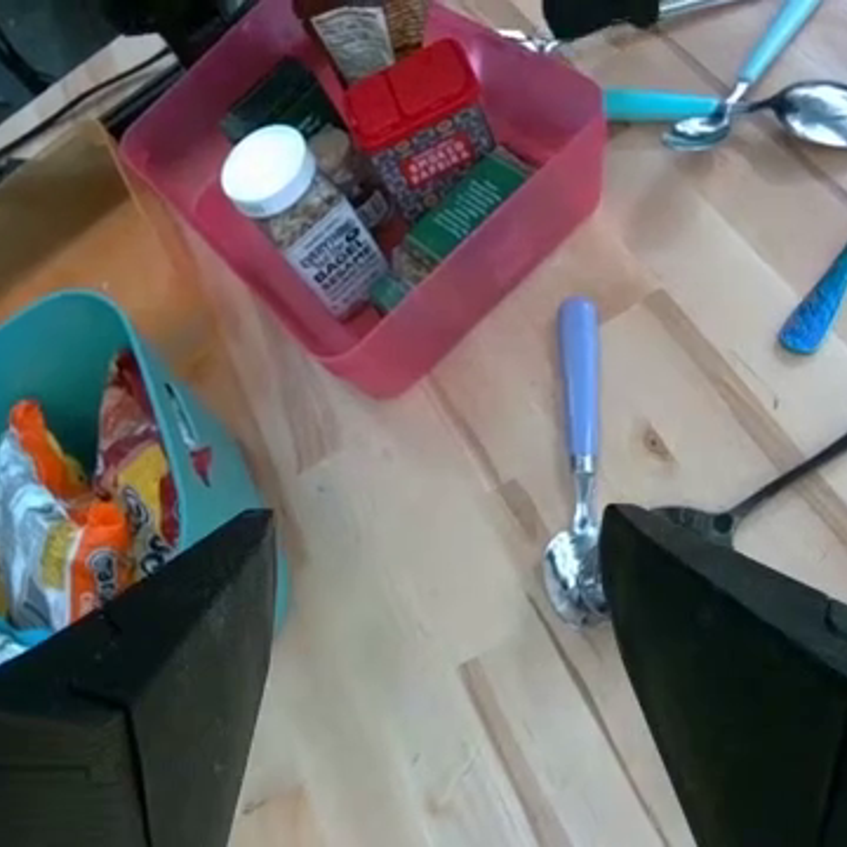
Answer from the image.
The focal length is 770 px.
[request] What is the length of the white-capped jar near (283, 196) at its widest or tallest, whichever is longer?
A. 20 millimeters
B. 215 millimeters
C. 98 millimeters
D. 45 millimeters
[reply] C
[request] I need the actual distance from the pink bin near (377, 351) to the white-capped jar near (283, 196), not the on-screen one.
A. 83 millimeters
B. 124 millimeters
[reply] A
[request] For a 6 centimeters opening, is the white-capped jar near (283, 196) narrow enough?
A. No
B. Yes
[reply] B
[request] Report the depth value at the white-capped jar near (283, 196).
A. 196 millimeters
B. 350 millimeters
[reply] B
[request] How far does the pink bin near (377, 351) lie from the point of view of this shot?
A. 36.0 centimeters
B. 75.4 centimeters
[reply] A
